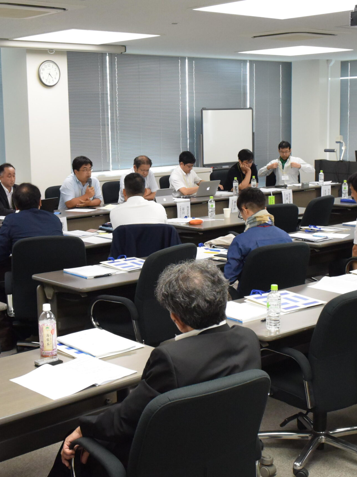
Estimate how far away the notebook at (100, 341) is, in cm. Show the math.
Endpoints: (57, 337), (144, 345)
Physical size ≈ 38.5 cm
Size in the image = sqrt((144 - 57)^2 + (345 - 337)^2) = 87 px
Focal length ≈ 750 px
Depth = focal length * physical size / size in the image = 750 * 38.5 / 87 = 331.9 cm
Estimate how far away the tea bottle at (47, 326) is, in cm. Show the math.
Endpoints: (46, 303), (49, 357)
Physical size ≈ 22.3 cm
Size in the image = sqrt((49 - 46)^2 + (357 - 303)^2) = 54 px
Depth = focal length * physical size / size in the image = 750 * 22.3 / 54 = 309.7 cm
